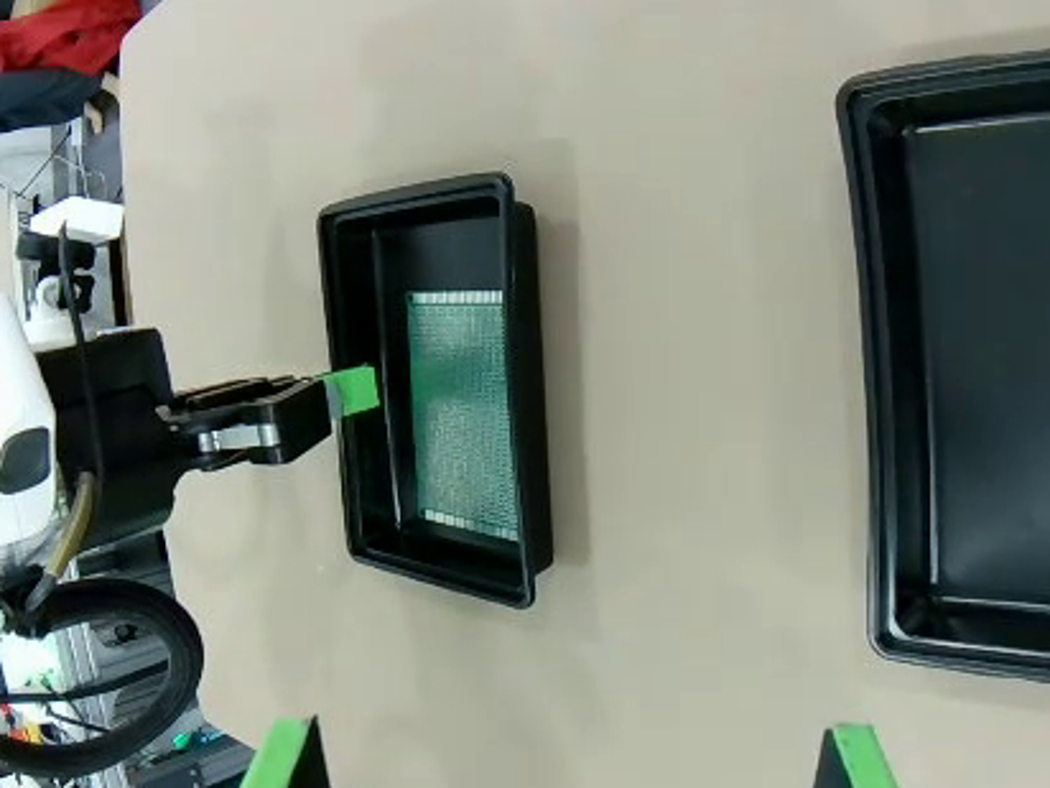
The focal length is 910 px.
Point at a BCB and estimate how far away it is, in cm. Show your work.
Position in the image: (460, 411)
Endpoints: (456, 292), (469, 531)
Apparent span = √((469 - 456)² + (531 - 292)²) = 239 px
Real span ≈ 11.9 cm
Distance = focal length × real span / apparent span = 910 × 11.9 / 239 = 45.3 cm
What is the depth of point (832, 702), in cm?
34.2
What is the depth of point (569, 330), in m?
0.393
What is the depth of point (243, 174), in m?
0.541
